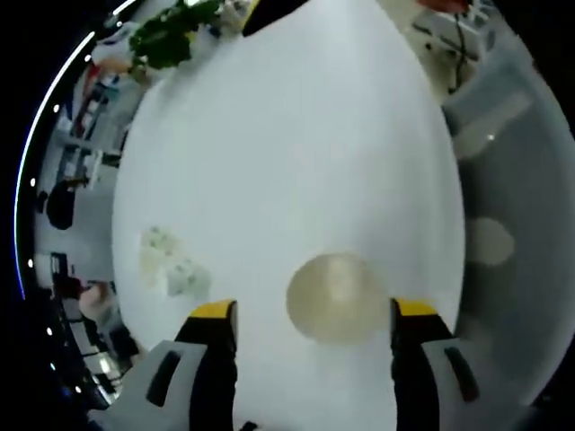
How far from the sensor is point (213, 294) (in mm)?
281

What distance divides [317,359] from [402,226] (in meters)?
0.21

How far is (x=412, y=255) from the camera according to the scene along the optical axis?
0.632ft

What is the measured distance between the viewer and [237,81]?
0.31 m

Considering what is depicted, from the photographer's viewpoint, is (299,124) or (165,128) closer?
(299,124)

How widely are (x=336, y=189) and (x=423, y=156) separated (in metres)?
0.12

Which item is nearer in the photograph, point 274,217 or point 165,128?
point 274,217

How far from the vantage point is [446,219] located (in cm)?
18.1

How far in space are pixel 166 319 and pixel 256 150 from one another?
455mm

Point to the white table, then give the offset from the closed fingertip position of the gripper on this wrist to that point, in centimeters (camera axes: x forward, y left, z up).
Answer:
[296,143], offset (12.5, 1.2, 15.8)

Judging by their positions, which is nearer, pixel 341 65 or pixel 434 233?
pixel 434 233

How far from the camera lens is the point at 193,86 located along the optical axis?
376 mm

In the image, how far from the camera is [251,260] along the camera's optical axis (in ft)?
0.85

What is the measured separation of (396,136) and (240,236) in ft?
0.83

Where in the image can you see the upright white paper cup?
(333, 296)

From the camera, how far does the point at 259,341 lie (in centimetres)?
24.8

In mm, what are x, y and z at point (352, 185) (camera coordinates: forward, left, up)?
(221, -55, 42)

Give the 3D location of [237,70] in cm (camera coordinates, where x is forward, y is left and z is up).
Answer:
(31.5, 15.7, 34.4)

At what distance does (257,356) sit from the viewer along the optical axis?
248 millimetres
